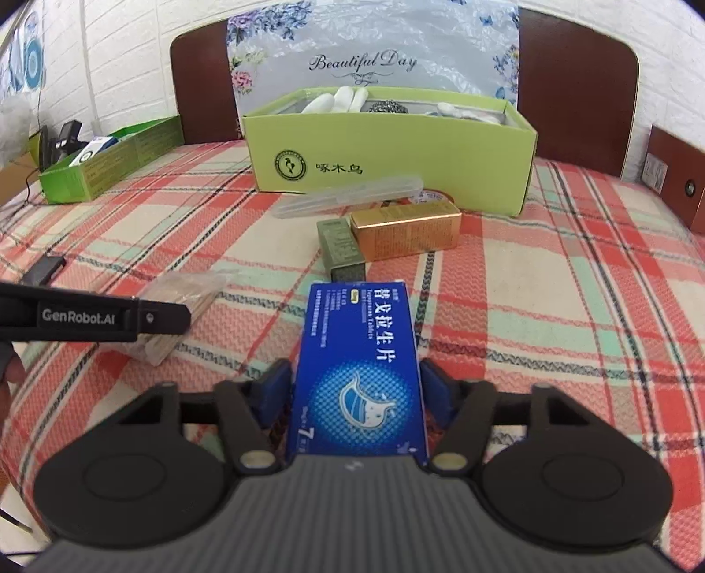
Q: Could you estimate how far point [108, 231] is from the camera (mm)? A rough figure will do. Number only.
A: 311
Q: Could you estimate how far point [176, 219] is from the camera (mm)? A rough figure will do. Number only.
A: 313
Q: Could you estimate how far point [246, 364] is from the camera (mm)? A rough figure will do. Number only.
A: 165
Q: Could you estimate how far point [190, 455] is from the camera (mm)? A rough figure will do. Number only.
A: 52
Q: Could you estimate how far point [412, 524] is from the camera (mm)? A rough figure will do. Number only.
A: 40
